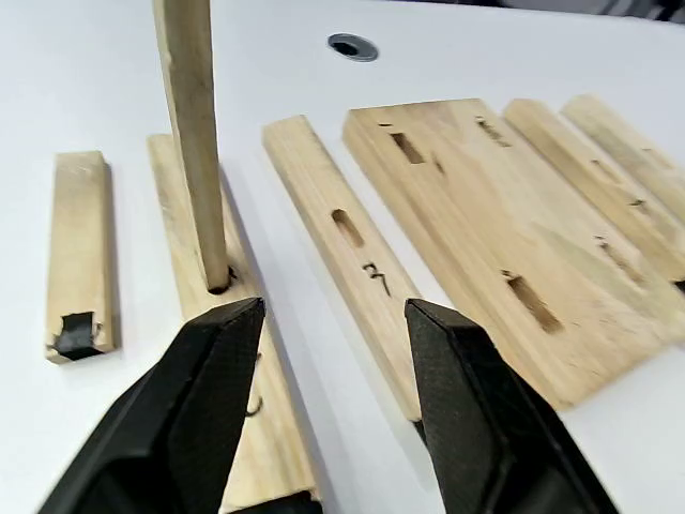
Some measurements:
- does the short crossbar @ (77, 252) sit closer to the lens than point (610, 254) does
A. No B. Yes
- B. Yes
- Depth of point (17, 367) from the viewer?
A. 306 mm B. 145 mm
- B. 145 mm
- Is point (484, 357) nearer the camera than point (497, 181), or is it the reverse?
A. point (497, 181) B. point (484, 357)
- B. point (484, 357)
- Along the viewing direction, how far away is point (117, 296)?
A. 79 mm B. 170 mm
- B. 170 mm
